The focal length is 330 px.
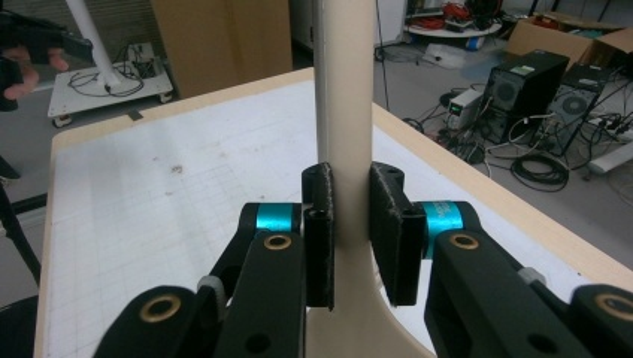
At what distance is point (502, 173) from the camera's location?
4.716ft

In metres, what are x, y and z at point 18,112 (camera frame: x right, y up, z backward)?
(-1.869, 0.412, -2.024)

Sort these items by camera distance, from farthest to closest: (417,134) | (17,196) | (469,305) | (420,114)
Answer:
1. (420,114)
2. (17,196)
3. (417,134)
4. (469,305)

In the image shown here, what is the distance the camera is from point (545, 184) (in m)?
1.379

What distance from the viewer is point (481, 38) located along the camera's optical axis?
2.518 meters

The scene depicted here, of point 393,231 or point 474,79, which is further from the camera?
point 474,79

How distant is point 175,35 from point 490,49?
229.8 centimetres

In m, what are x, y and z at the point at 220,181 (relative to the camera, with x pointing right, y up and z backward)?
(-0.142, -0.004, -0.478)

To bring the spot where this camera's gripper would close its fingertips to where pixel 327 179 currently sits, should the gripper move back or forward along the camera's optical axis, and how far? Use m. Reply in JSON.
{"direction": "back", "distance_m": 0.021}

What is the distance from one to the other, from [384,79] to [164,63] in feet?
5.055

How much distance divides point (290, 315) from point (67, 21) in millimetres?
2876

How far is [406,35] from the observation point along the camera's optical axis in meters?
2.666

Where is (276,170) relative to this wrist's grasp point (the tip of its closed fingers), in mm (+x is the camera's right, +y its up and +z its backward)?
(-68, 18, -380)

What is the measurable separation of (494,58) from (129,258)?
9.011ft

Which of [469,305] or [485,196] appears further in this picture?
[485,196]

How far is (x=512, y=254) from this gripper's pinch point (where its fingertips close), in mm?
343

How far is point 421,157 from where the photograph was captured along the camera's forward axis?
0.510 m

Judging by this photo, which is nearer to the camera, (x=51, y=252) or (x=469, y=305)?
(x=469, y=305)

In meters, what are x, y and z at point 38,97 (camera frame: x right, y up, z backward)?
(-1.874, 0.543, -2.169)

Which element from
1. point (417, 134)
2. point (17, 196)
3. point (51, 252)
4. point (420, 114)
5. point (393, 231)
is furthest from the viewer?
point (420, 114)

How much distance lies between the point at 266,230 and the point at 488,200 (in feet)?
1.411

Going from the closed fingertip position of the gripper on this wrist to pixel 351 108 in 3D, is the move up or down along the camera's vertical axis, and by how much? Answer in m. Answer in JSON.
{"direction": "up", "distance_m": 0.026}

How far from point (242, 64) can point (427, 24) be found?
153.0cm

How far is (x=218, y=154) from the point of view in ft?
1.739

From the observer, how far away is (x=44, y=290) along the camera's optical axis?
351 millimetres

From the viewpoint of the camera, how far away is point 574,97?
53.45 inches

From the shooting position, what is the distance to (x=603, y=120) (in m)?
1.608
